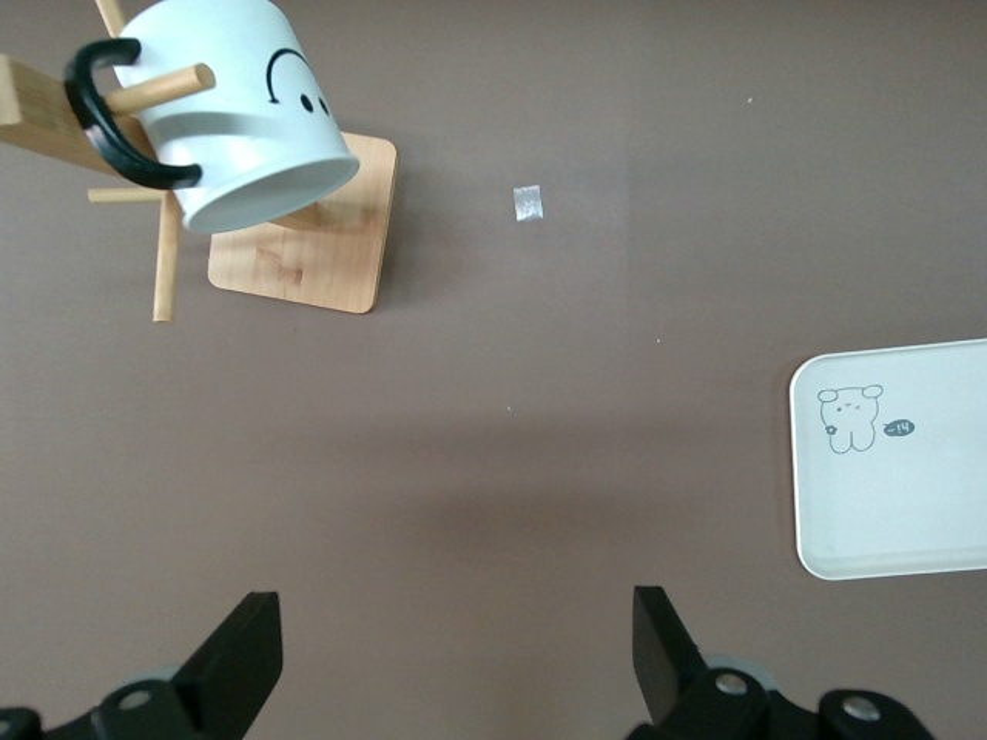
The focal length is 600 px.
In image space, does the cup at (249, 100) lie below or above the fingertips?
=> above
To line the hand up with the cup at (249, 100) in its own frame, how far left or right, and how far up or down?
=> 4.2 inches left, 7.1 inches up
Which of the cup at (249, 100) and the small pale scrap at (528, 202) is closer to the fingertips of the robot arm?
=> the cup
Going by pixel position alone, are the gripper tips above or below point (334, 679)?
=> above
